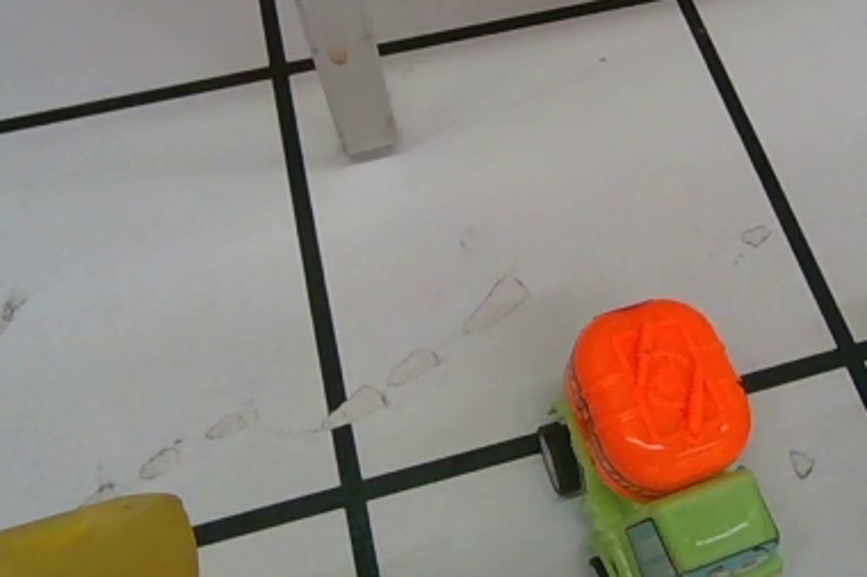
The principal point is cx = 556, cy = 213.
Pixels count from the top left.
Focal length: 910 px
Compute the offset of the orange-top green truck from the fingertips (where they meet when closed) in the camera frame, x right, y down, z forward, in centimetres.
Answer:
(1.4, 0.1, 4.3)
